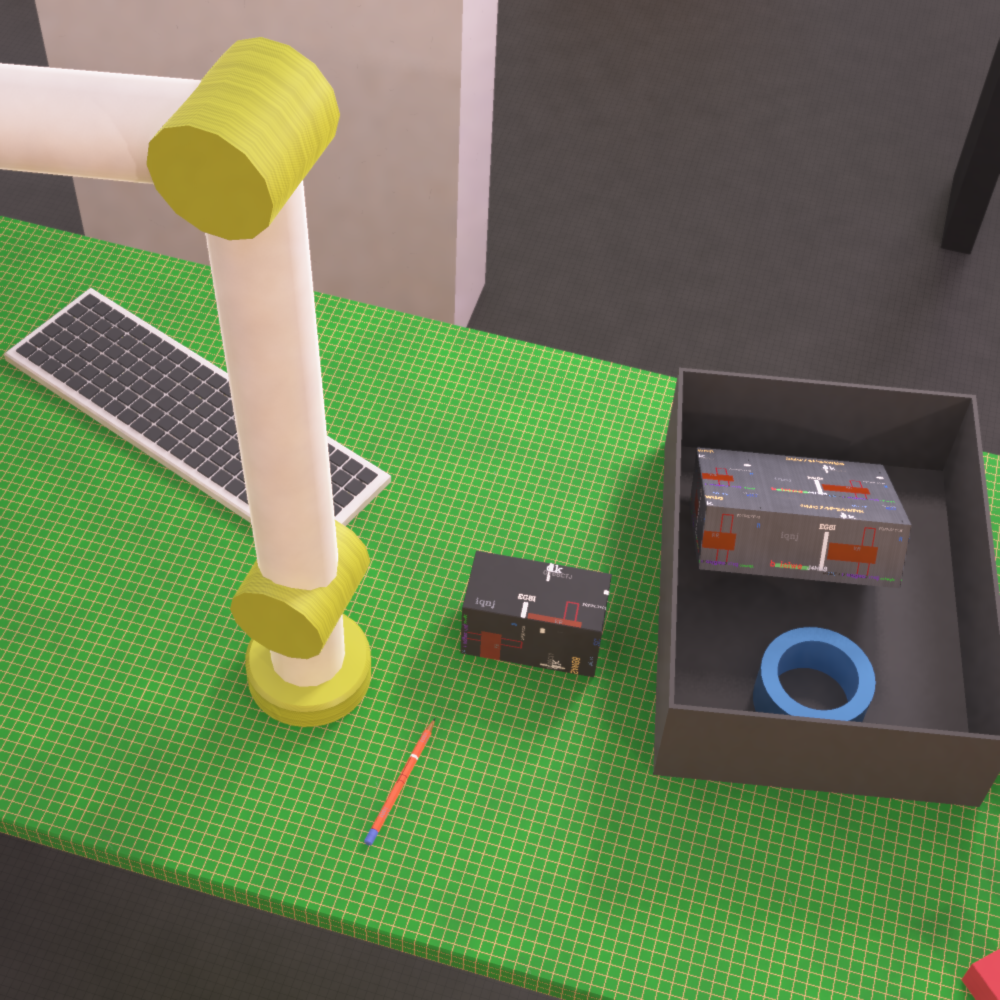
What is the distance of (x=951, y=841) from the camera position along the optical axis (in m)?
1.492

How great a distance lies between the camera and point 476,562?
1563 mm

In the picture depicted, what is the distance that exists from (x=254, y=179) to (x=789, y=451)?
0.878m

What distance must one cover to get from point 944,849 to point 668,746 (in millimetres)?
266

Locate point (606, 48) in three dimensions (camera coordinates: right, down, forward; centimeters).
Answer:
(23.3, -98.8, 361.7)

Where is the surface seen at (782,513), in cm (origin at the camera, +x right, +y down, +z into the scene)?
(26.2, 1.3, 153.5)

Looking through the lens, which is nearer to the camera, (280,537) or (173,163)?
(173,163)

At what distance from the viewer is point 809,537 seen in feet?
5.059

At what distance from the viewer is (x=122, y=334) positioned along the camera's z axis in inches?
71.25

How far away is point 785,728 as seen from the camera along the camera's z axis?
56.56 inches

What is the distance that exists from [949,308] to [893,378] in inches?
9.03

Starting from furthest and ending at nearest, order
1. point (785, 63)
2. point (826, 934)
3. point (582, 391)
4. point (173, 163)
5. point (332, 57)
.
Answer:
point (785, 63), point (332, 57), point (582, 391), point (826, 934), point (173, 163)

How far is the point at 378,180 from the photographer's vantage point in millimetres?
2748

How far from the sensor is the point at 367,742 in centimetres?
153.0

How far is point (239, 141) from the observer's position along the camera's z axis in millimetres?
1007

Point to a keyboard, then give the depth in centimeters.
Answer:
[164,401], 175.3 centimeters

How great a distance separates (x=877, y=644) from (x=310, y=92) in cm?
84.7

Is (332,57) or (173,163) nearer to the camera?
(173,163)
